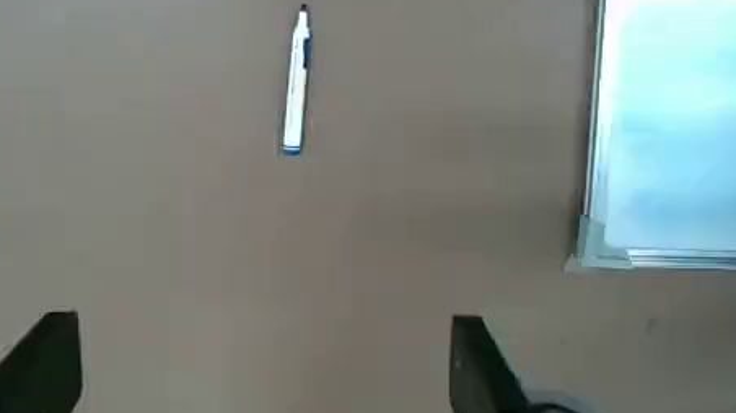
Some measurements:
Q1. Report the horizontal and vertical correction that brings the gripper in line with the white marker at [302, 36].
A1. 0.1 cm to the right and 7.2 cm up, then it's aligned.

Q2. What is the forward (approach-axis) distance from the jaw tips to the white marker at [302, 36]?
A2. 43.1 cm or so.

